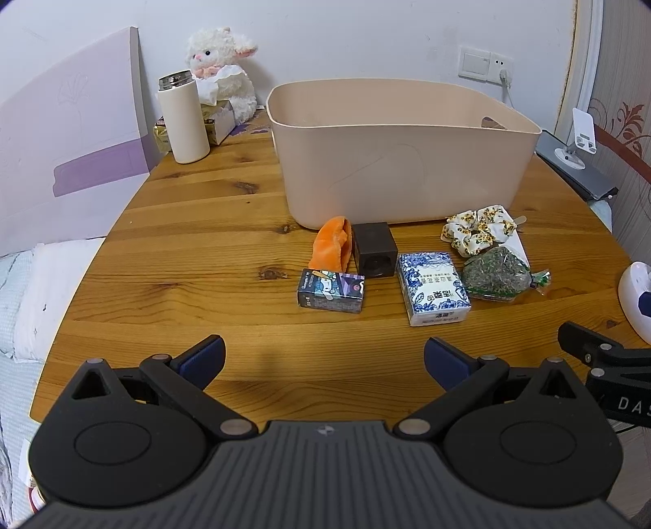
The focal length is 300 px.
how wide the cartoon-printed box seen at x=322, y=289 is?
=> around 2.9 centimeters
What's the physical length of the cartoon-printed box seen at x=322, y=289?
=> around 4.8 centimeters
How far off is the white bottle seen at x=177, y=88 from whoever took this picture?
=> around 35.2 centimeters
